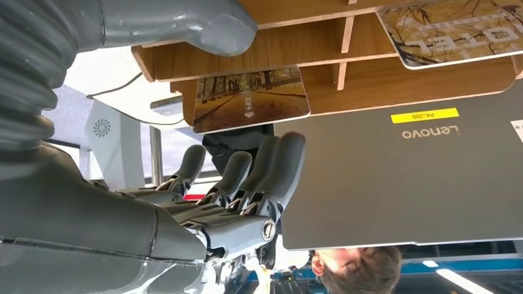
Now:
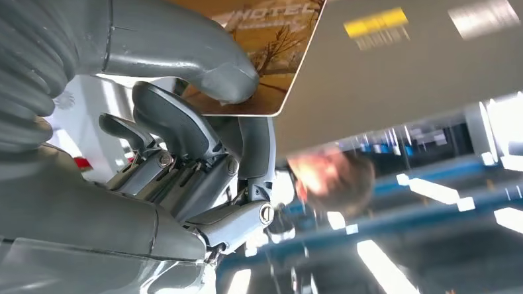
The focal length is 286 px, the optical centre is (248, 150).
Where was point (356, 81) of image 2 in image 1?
[397, 172]
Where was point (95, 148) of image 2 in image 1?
[119, 176]
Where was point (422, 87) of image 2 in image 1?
[475, 194]
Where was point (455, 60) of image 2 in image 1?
[517, 169]
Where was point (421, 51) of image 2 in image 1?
[475, 152]
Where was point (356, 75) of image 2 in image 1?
[398, 166]
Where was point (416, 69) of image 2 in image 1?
[468, 171]
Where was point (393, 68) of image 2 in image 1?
[441, 166]
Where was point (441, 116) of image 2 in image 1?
[497, 232]
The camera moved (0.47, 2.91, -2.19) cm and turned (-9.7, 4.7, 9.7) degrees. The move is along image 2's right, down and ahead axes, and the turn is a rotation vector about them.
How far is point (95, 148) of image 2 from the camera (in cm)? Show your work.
Match in image 1: (119, 176)
Lens distortion: small
Corrected for the turn = (119, 176) rotated by (9.7, -4.7, -9.7) degrees = (93, 152)
Parallax in y = 152 - 148 = 4 px, too small to triangulate
Depth by eye ≈ 137.1 cm
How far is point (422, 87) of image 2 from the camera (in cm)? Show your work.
Match in image 1: (475, 194)
Lens distortion: small
Corrected for the turn = (475, 194) rotated by (9.7, -4.7, -9.7) degrees = (439, 110)
Parallax in y = 110 - 87 = 23 px
Pixels from centre = 110 - 150 = -40 px
Depth = (focal length × move down - pixels from centre × move ahead) / parallax = (286 × 2.91 - (-40) × (-2.19)) / 23 = (832.26 - 87.6) / 23 = 744.66 / 23 = 32.4 cm
